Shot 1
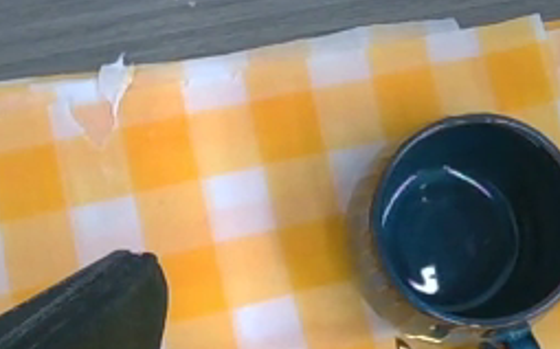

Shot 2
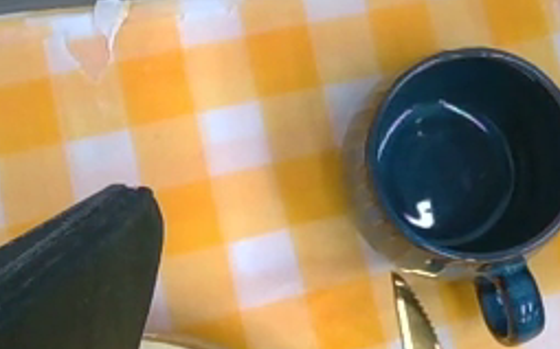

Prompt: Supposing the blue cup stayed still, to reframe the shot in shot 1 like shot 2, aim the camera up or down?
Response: down

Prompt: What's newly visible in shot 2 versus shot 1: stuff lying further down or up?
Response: down

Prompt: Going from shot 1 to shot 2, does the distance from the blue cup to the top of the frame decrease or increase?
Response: decrease

